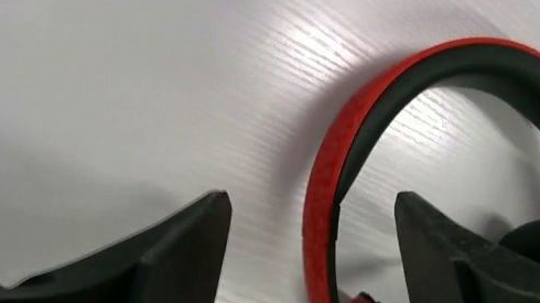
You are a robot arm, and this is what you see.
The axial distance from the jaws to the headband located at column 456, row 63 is seven centimetres.
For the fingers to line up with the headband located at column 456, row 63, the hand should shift six centimetres to the right.
